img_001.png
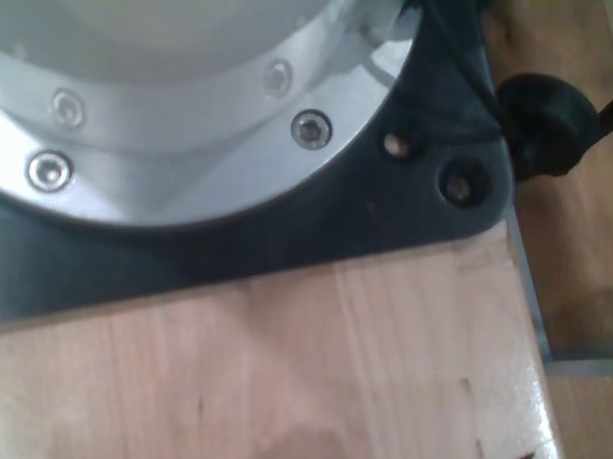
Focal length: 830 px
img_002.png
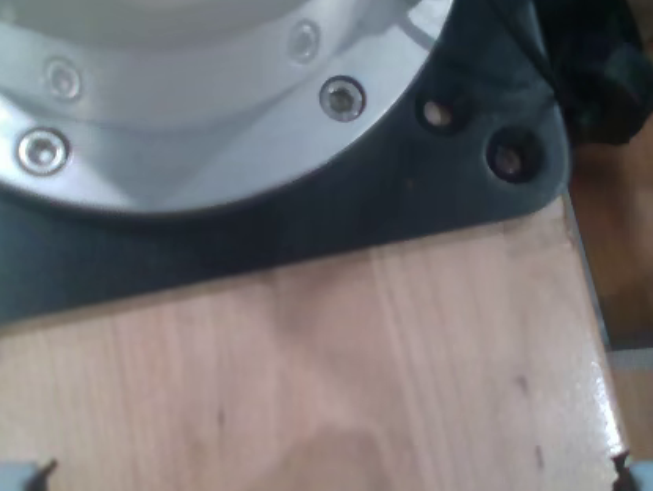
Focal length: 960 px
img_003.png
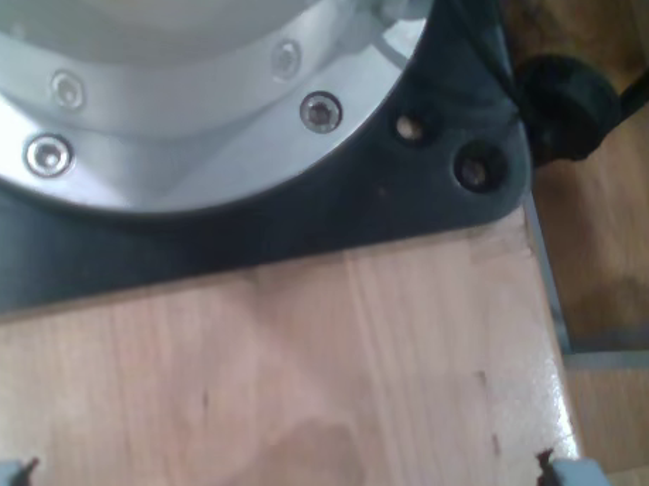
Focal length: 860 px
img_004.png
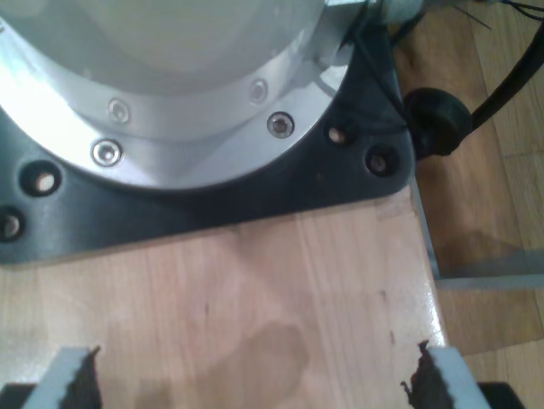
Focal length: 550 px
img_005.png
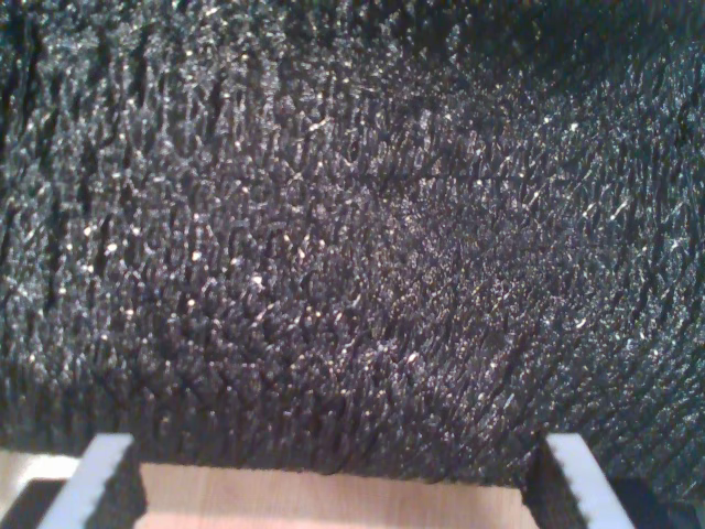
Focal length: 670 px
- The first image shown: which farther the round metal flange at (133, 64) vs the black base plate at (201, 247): black base plate
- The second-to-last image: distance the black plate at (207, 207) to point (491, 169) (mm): 1002
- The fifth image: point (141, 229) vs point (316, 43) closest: point (141, 229)
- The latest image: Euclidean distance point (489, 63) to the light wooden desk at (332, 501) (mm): 198
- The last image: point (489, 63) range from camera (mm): 264
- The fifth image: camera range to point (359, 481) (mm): 306
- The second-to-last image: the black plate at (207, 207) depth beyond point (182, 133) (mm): 38
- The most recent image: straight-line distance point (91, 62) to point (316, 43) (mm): 77
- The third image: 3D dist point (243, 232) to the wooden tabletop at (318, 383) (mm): 41
